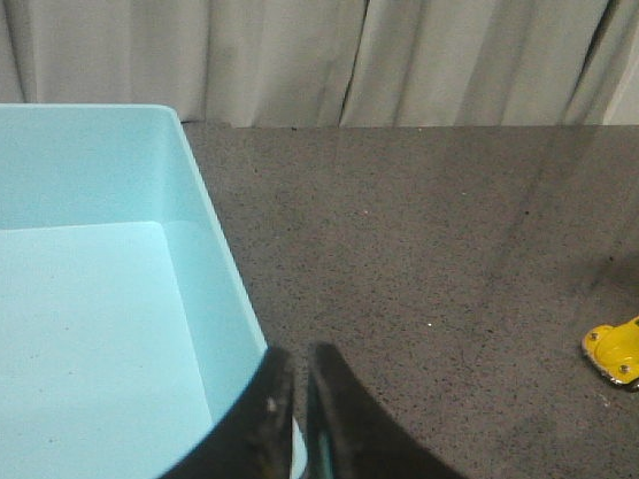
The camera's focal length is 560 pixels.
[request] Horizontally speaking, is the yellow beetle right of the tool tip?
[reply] Yep
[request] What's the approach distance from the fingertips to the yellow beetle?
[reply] That'd be 9.9 inches.
